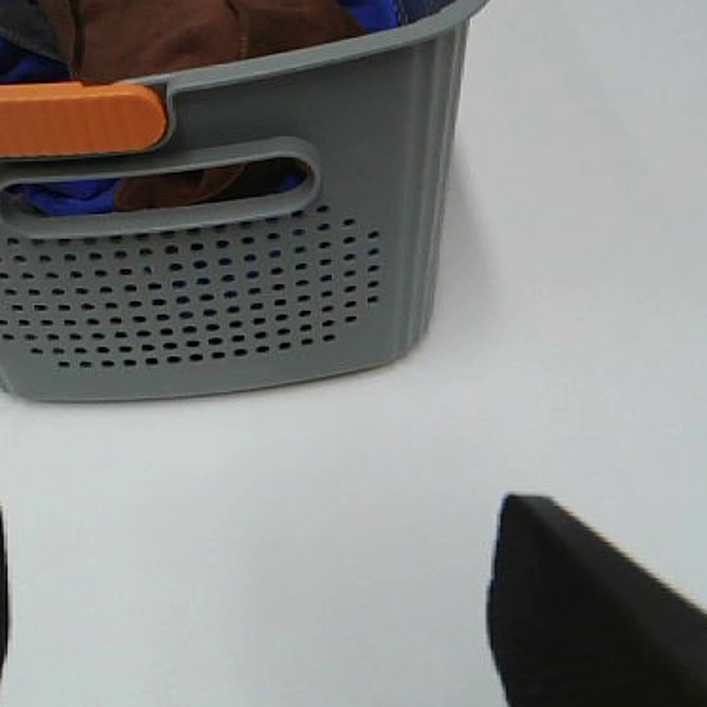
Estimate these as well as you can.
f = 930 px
- Is the grey perforated basket at (215, 294) less than 20 centimetres from where the fingers end?
= Nope
- What's the sideways correction so the jaws line up with the reddish-brown towel at (184, 2)? (Unit: cm)
= left by 2.6
